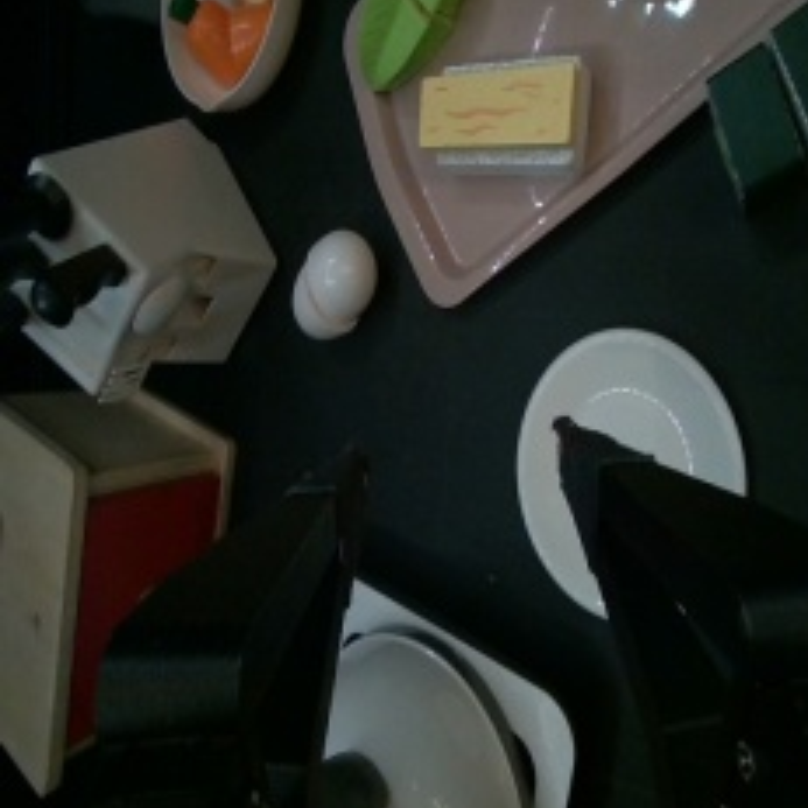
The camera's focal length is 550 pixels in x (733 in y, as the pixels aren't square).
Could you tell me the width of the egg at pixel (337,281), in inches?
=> 1.5 in wide.
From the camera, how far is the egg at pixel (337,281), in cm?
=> That's 30.1 cm.
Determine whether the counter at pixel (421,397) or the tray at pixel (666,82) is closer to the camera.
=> I'd say the tray.
